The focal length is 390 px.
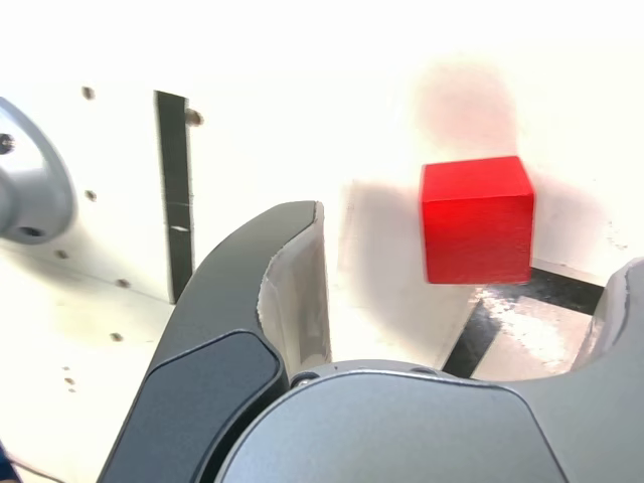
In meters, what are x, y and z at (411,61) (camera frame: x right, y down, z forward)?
(0.038, -0.075, 0.163)

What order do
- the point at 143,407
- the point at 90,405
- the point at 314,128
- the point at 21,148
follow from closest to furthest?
the point at 143,407, the point at 314,128, the point at 21,148, the point at 90,405

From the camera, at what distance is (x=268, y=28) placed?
0.559 feet

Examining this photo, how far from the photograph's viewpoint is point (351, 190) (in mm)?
200

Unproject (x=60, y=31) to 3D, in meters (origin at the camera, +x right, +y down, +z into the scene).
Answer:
(-0.131, -0.106, 0.197)

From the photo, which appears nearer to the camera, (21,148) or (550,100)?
(550,100)

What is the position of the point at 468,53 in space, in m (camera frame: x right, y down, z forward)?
(0.060, -0.075, 0.155)

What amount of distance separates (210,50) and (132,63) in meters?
0.045

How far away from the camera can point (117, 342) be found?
0.330m

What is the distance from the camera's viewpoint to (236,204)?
0.733ft

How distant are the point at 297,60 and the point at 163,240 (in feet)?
0.476

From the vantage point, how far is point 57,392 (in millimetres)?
411

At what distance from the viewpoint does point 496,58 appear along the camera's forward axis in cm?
15.4

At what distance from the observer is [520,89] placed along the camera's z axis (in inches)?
6.19

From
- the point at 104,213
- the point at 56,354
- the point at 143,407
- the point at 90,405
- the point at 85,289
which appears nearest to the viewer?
the point at 143,407

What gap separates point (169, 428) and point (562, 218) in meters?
0.184

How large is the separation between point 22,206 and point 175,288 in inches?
4.13

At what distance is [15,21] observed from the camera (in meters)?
0.200

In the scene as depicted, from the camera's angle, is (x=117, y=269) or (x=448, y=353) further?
(x=117, y=269)

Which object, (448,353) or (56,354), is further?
(56,354)

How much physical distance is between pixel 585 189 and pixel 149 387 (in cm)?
18.5

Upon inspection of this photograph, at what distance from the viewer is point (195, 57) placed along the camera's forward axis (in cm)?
18.6

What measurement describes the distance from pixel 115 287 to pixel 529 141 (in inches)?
11.15
